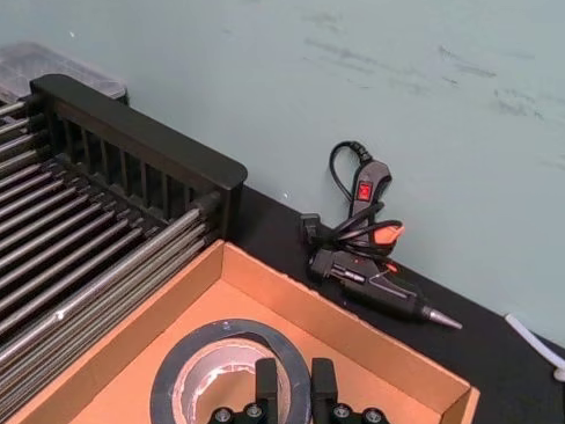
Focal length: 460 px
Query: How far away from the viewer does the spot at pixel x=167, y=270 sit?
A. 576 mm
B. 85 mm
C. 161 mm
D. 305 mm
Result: D
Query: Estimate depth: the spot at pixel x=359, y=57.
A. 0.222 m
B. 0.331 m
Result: B
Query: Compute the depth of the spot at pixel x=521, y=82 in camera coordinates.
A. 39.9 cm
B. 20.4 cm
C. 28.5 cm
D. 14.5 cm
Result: C
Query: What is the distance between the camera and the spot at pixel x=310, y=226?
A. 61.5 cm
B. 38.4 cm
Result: B
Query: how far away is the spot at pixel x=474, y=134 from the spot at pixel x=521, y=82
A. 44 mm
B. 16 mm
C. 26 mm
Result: A
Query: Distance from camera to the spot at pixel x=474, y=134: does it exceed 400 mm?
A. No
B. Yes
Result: A
